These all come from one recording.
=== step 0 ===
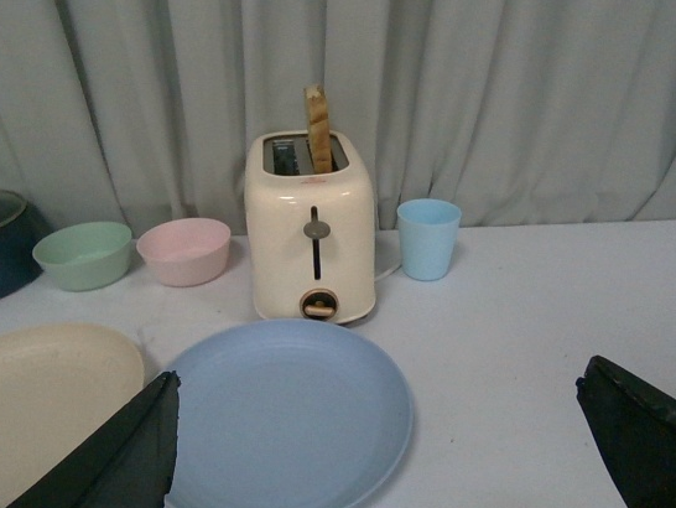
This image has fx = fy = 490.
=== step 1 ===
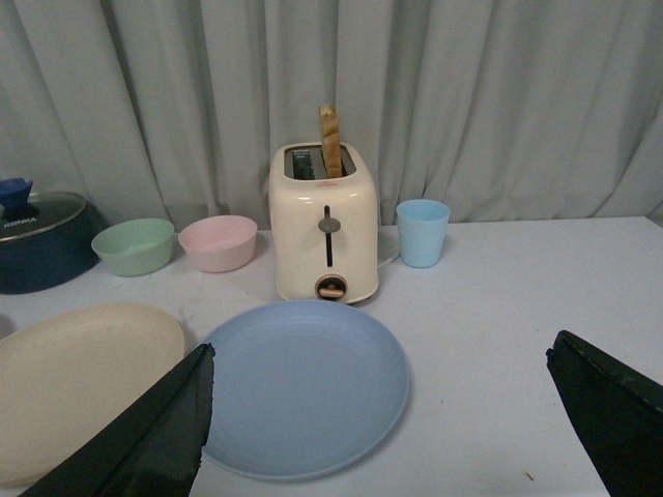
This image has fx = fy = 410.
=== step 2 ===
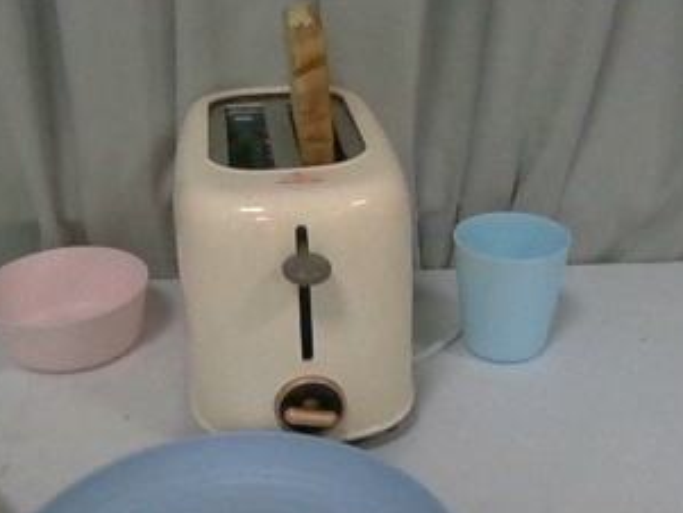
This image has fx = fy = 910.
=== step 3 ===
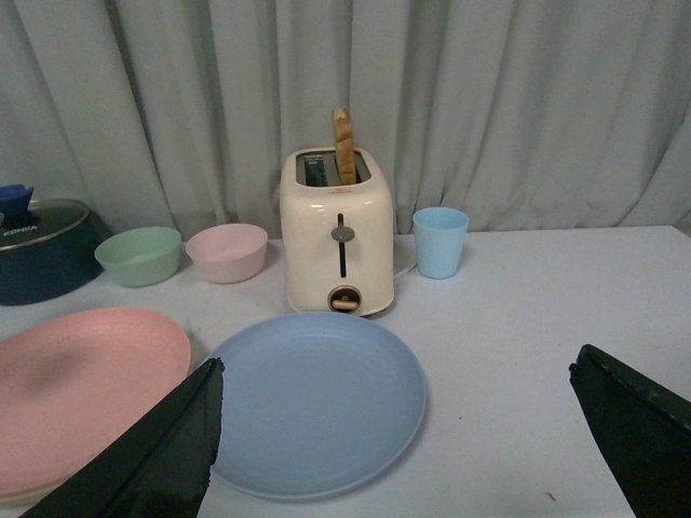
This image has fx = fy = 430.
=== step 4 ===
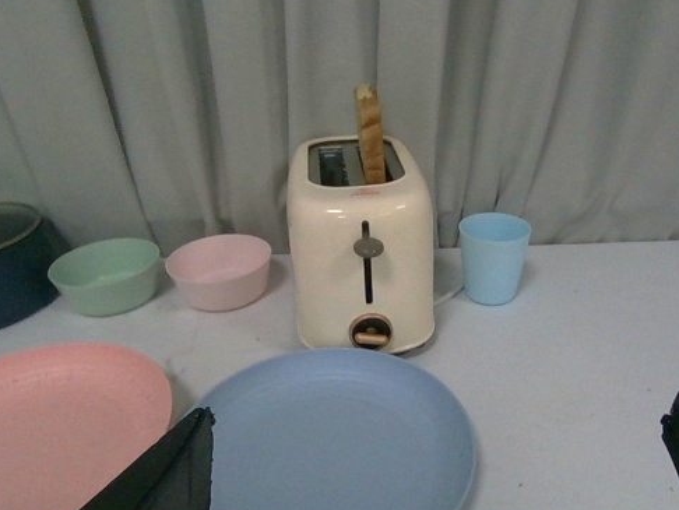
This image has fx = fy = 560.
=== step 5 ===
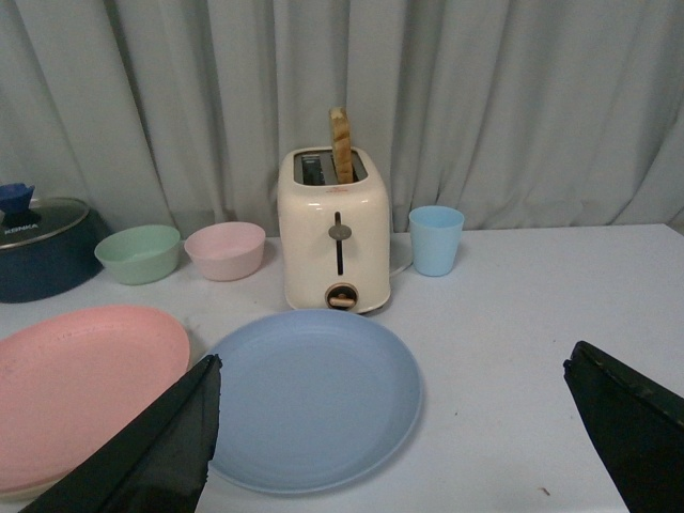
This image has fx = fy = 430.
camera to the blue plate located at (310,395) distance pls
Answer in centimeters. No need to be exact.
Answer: 43 centimeters
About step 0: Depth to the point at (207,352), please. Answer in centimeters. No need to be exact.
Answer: 47 centimeters
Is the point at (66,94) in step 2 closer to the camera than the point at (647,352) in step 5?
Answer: No
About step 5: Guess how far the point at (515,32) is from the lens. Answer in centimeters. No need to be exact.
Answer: 56 centimeters
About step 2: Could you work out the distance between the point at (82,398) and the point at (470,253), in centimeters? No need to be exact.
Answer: 27 centimeters
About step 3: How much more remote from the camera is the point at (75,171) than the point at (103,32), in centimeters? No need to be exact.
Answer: 11 centimeters
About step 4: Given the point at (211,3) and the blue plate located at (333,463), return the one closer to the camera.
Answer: The blue plate located at (333,463)
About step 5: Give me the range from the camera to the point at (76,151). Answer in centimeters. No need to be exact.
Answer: 62 centimeters
